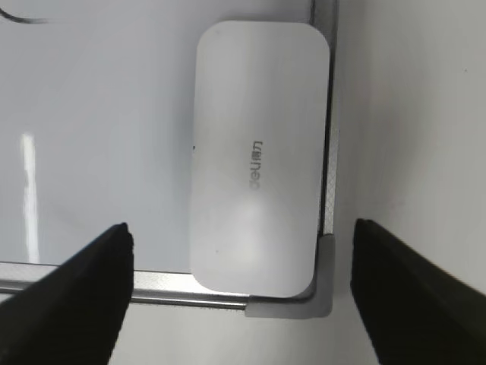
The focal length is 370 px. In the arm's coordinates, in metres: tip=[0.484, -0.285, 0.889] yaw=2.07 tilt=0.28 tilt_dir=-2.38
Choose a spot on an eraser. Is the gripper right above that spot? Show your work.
Eraser: at (258, 152)
Spot straight below the gripper: (247, 206)
Gap right in the picture ≈ 0.006 m
Gap up in the picture ≈ 0.025 m
Picture right, in the arm's axes = (cos(yaw), sin(yaw)) = (cos(2.07), sin(2.07)) = (-0.479, 0.878)
Picture up, in the arm's axes = (-sin(yaw), cos(yaw)) = (-0.878, -0.479)
Move = gap right × picture right + gap up × picture up = 0.006 × (-0.479, 0.878) + 0.025 × (-0.878, -0.479) = (-0.025, -0.007) m
New position = tip + move = (0.484, -0.285) + (-0.025, -0.007) = (0.459, -0.292) m
Distance to move = √((-0.025)² + (-0.007)²) = 0.026 m
Lined up (within 0.02 m)? 0.026 ≥ 0.02, so no
